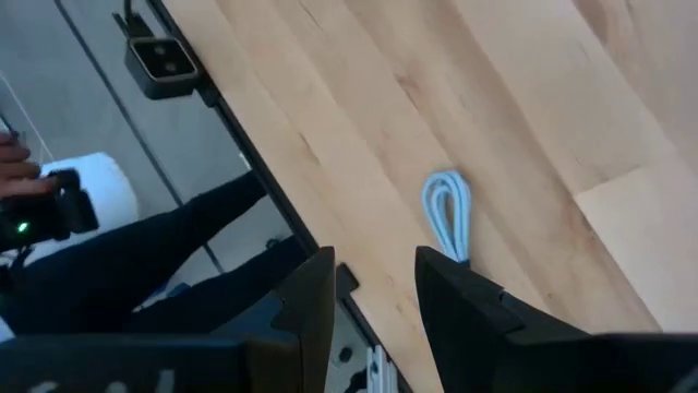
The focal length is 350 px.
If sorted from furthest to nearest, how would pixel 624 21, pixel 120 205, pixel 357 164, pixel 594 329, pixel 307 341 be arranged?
pixel 120 205
pixel 357 164
pixel 594 329
pixel 624 21
pixel 307 341

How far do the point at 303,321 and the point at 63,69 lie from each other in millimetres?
3256

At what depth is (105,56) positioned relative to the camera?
207.8cm

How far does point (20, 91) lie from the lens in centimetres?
315.7

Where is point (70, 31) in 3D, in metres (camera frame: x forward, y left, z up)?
(2.224, 1.750, 1.068)

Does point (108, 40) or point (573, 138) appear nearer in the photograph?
point (573, 138)

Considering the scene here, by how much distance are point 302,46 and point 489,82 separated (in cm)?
13.7

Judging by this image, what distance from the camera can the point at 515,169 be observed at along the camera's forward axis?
0.20 meters

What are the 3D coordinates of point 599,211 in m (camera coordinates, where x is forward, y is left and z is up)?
(0.185, -0.134, -0.006)

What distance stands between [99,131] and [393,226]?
9.397 feet

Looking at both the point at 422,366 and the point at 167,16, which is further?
the point at 167,16

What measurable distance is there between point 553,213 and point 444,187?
63 mm

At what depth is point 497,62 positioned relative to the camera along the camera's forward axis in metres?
0.19

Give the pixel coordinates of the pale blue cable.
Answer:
(460, 223)

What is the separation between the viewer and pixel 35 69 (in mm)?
2760

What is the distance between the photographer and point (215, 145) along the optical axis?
172.7 centimetres

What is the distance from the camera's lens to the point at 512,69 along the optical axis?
0.613ft

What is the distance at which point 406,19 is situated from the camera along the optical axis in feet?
0.69
